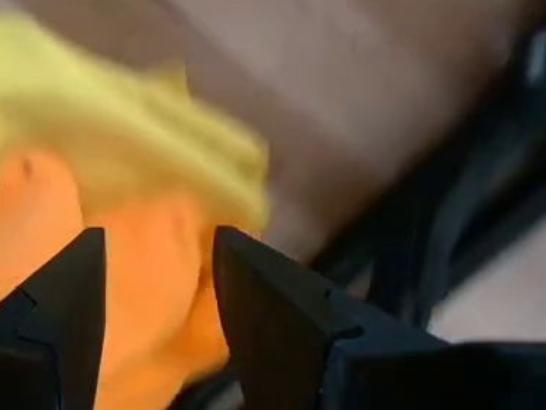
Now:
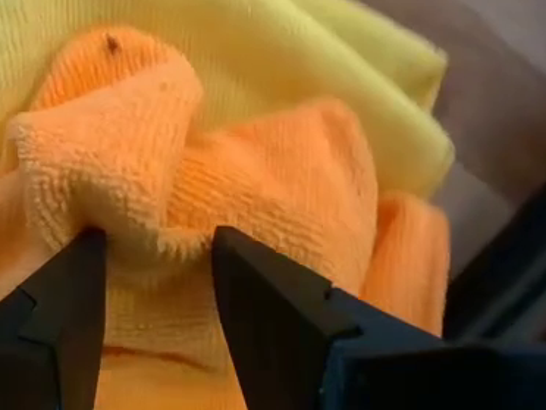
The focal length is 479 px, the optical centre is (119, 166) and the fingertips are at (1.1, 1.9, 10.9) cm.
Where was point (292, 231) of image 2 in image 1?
[141, 297]
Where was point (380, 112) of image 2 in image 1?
[216, 193]
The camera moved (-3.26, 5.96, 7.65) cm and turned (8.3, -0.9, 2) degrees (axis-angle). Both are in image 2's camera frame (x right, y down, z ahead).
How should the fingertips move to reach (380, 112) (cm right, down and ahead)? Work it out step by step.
Match in image 1: (216, 193)
Lens distortion: small
Corrected for the turn = (216, 193) rotated by (-8.3, 0.9, -2) degrees = (228, 260)
Parallax in x = 228 - 380 = -152 px
Pixels from centre = 228 - 119 = 109 px
Depth = (focal length · move right - pixels from centre · move ahead) / parallax = (479 · (-3.26) - 109 · 7.65) / (-152) = (-1561.54 - 833.85) / (-152) = -2395.39 / (-152) = 15.8 cm
Right of the camera = (x - centre x) · depth / focal length = (380 - 119) · 15.8 / 479 = 8.6 cm
Down from the camera = (y - centre y) · depth / focal length = (112 - 166) · 15.8 / 479 = -1.8 cm
From the fingertips = (right, down, depth) - fingertips = (8.6, -1.8, 15.8) - (1.1, 1.9, 10.9) = (7.5, -3.7, 4.9) cm
Between the fingers? no
